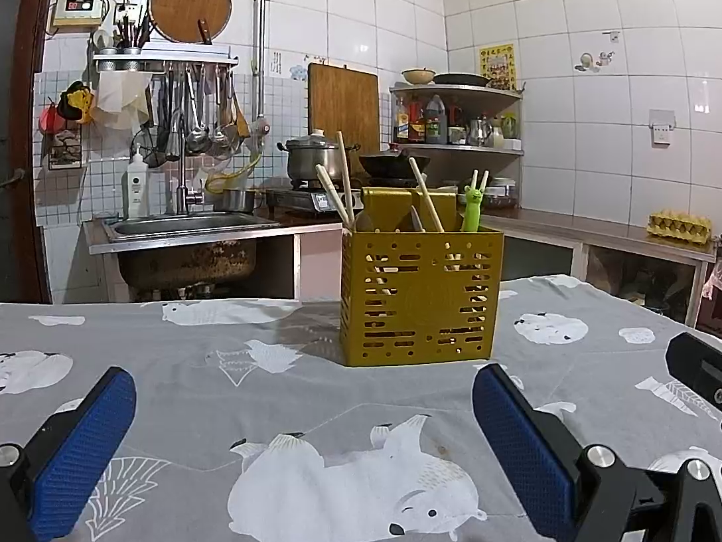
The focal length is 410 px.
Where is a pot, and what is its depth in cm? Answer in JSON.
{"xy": [310, 151], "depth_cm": 147.7}
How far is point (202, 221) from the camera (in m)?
1.377
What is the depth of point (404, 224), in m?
0.429
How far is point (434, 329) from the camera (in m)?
0.374
